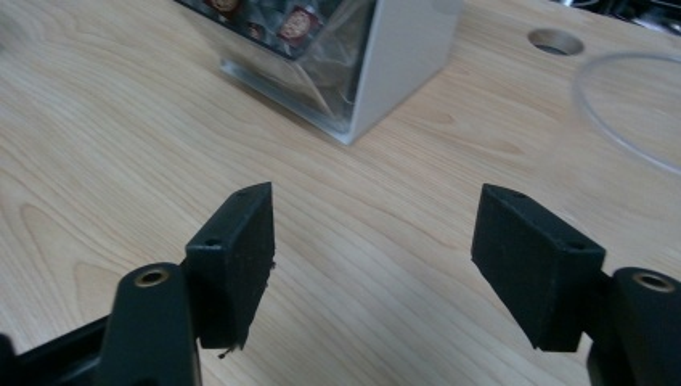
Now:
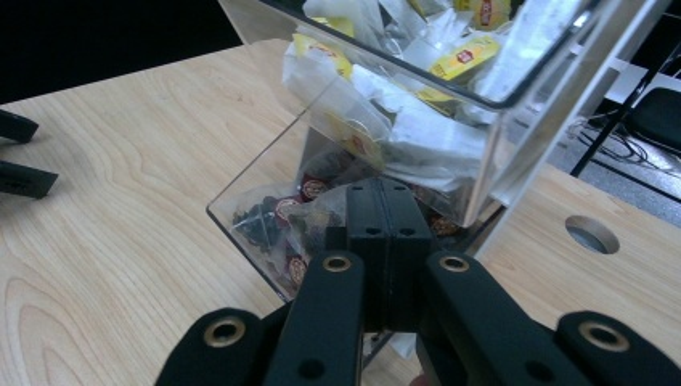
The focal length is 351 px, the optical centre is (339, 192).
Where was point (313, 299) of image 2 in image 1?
on the gripper
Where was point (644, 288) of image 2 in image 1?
[605, 78]
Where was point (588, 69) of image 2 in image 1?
out of view
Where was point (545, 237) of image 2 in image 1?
[504, 47]
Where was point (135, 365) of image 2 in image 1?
[76, 170]
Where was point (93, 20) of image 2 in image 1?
out of view
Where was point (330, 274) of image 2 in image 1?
on the gripper
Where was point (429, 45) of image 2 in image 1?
out of view
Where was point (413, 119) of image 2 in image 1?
out of view
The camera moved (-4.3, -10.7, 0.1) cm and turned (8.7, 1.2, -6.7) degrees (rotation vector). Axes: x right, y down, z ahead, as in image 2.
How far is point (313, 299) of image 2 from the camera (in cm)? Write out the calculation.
In image 1: it moves with the camera, so can't triangulate
Depth by eye ~ 6.2 cm
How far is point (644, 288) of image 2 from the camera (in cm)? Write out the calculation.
In image 1: (605, 78)
Lens distortion: small
Without the rotation = (605, 78) rotated by (-8.7, -1.2, 6.7) degrees = (594, 165)
Shift in y = 165 - 288 = -123 px
Pixels from centre = 165 - 192 = -27 px
Depth = (focal length * move down - pixels from centre * move ahead) / shift = (351 * (-10.7) - (-27) * 0.1) / (-123) = (-3755.7 - (-2.7)) / (-123) = -3753 / (-123) = 30.5 cm
